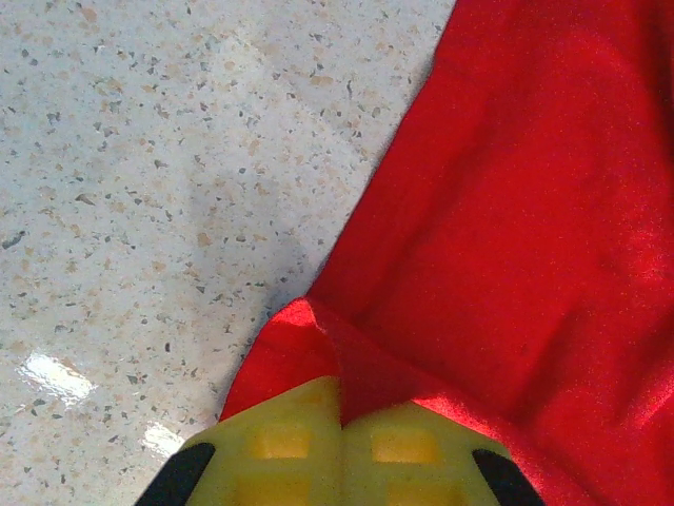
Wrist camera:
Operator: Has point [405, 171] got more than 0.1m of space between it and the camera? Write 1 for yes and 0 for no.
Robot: 1
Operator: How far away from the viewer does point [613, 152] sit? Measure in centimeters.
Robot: 17.4cm or so.
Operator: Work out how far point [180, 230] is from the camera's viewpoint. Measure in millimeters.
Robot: It's 138mm away.
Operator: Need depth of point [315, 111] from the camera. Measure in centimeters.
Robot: It's about 14.4cm away.
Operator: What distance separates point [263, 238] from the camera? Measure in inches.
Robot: It's roughly 5.7in from the lens.
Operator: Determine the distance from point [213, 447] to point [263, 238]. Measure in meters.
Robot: ~0.089m
